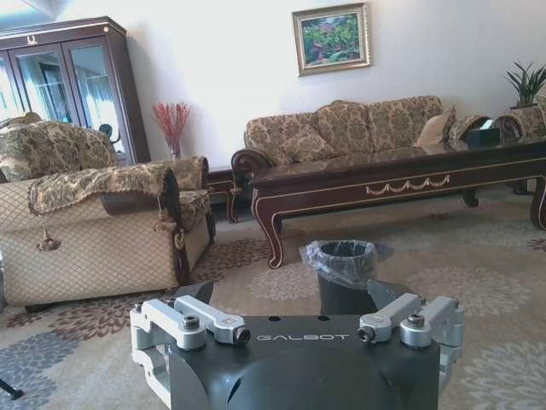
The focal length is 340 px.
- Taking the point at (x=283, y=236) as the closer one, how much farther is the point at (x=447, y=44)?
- 1.13 m
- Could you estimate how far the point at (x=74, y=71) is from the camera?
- 3.30 m
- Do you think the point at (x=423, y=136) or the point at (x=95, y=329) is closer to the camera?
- the point at (x=95, y=329)
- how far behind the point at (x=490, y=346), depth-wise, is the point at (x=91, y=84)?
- 2.35 m
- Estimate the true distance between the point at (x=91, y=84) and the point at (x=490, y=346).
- 3.82 m
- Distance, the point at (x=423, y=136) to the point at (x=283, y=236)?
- 1.86 m
